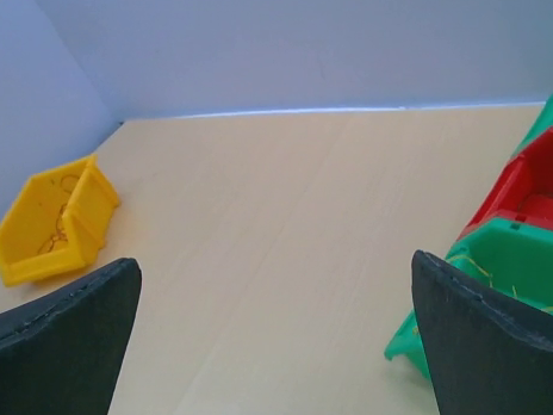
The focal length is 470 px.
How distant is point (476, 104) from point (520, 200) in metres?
0.199

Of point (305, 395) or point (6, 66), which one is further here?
point (6, 66)

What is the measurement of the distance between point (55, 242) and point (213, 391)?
1.324ft

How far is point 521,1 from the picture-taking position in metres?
0.483

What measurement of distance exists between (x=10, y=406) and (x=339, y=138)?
58.4 cm

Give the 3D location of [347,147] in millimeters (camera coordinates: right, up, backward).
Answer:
(93, 79, -616)

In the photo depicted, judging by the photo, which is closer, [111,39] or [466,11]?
[466,11]

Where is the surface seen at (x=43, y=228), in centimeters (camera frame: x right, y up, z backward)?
(-35.1, -3.1, -71.7)

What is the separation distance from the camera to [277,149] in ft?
2.199

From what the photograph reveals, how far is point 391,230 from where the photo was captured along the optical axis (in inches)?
18.92

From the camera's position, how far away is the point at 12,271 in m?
0.606

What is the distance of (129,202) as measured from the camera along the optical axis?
0.709 metres

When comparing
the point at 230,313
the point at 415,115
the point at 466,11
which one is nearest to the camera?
the point at 230,313

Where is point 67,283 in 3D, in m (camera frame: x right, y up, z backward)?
(-0.269, -0.097, -0.612)

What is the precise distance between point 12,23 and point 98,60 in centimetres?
14.8

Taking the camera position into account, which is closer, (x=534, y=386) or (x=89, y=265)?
(x=534, y=386)

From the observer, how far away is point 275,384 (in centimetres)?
39.9

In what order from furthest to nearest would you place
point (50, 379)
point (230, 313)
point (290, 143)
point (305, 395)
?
point (290, 143), point (230, 313), point (305, 395), point (50, 379)

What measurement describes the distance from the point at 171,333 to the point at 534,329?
442 mm

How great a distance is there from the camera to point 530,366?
7.5 cm

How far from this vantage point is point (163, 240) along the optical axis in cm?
60.7

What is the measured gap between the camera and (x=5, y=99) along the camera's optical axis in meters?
0.822

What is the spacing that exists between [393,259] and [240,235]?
7.53 inches
